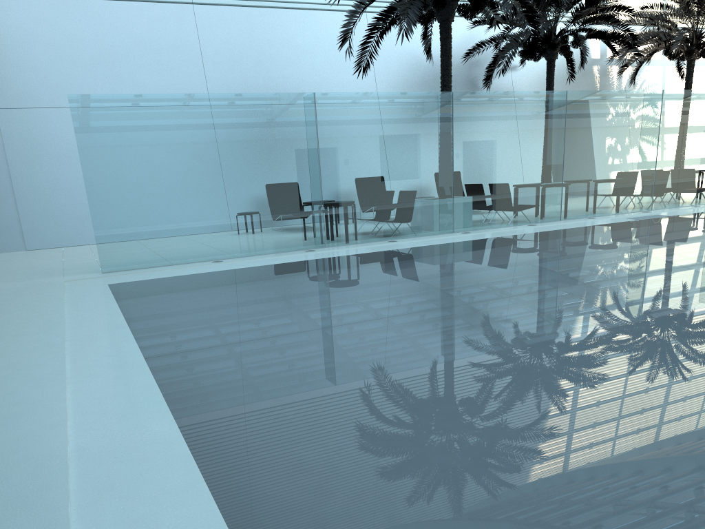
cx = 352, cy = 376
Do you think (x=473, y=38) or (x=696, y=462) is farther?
(x=473, y=38)

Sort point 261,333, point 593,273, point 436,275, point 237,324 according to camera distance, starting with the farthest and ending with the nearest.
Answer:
point 436,275, point 593,273, point 237,324, point 261,333

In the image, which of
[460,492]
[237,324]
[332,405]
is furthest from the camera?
[237,324]

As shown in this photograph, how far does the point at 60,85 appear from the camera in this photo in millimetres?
14454

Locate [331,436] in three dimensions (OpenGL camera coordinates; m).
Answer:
(-0.11, -0.33, -3.25)

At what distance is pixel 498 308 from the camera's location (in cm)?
586

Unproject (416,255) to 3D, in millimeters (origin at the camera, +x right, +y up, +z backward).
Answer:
(1047, 1958, -9767)

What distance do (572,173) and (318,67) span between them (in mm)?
8158

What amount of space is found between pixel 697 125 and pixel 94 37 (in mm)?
14731

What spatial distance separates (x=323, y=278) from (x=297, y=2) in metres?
12.4

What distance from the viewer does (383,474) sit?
9.22 feet

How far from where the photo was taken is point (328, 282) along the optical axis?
25.9 ft

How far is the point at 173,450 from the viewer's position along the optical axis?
3193 mm

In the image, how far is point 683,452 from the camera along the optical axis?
284 centimetres

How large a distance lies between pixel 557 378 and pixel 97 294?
638 cm

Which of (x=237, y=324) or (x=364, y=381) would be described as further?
(x=237, y=324)

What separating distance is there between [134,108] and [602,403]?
28.5ft

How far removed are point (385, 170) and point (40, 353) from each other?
25.9 ft

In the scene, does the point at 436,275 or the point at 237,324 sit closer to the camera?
the point at 237,324

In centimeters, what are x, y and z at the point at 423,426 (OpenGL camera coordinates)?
(39, -27, -331)

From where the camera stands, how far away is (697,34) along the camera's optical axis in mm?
18770

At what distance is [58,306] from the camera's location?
7193 millimetres

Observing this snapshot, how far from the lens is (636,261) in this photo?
7982 mm
